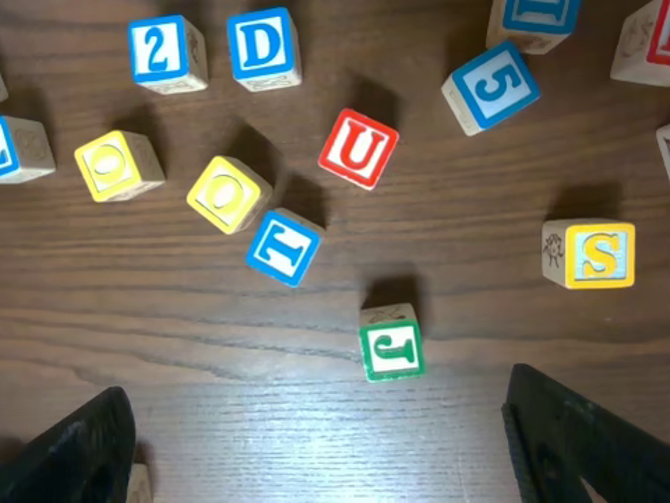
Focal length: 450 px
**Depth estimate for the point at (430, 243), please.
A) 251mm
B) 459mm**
A

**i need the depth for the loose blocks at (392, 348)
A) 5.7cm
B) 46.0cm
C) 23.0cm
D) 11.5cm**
C

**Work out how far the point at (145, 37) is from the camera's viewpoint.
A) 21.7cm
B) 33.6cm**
A

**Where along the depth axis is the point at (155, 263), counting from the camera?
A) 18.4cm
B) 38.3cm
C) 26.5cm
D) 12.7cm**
C

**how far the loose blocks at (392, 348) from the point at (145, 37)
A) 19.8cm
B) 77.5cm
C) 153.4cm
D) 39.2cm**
A

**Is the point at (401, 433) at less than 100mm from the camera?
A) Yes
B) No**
B

